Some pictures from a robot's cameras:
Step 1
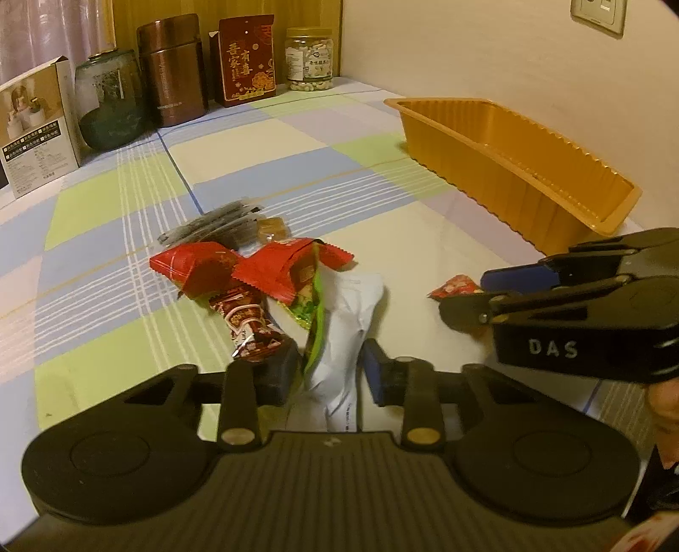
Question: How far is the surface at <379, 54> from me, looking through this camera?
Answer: Approximately 56.8 centimetres

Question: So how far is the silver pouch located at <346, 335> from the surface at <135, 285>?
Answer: Approximately 16.3 centimetres

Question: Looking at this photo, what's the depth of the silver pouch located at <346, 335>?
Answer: Approximately 15.0 centimetres

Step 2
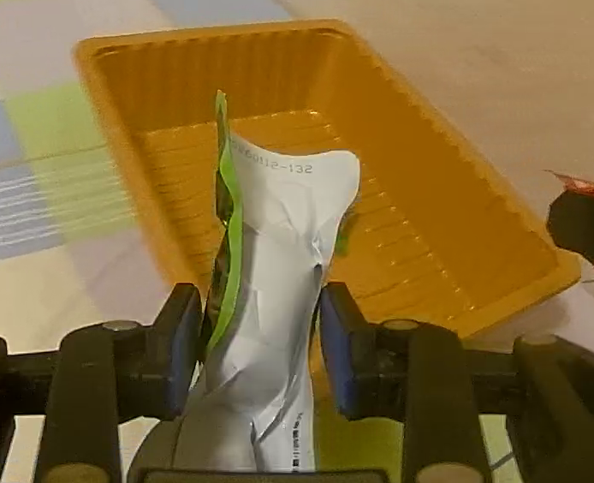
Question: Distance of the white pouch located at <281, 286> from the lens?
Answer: Approximately 15.3 centimetres

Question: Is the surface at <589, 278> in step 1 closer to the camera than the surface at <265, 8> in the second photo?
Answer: Yep

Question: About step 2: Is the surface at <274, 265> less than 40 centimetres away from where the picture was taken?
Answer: Yep

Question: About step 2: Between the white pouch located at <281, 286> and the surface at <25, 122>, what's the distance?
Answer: Approximately 33.1 centimetres

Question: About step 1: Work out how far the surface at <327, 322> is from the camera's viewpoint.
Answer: Approximately 15.1 centimetres

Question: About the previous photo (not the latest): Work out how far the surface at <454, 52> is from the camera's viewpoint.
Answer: Approximately 43.2 centimetres

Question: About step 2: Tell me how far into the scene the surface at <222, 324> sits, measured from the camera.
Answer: Approximately 14.4 centimetres

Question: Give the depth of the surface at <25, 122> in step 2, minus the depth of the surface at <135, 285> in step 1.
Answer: 20.8 centimetres

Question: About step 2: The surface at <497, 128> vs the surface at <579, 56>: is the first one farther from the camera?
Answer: Yep

